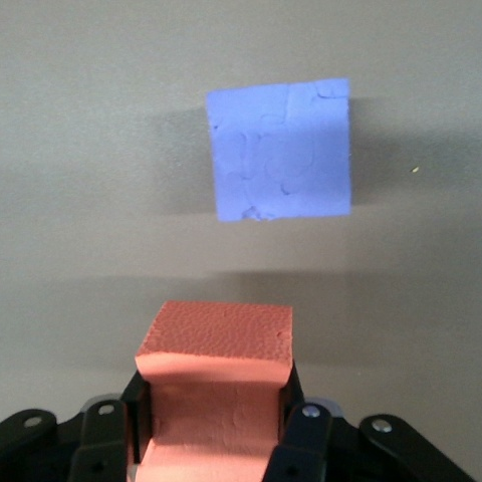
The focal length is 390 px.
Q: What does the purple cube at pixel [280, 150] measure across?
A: about 60mm
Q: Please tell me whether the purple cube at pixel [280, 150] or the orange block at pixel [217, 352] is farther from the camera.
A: the purple cube
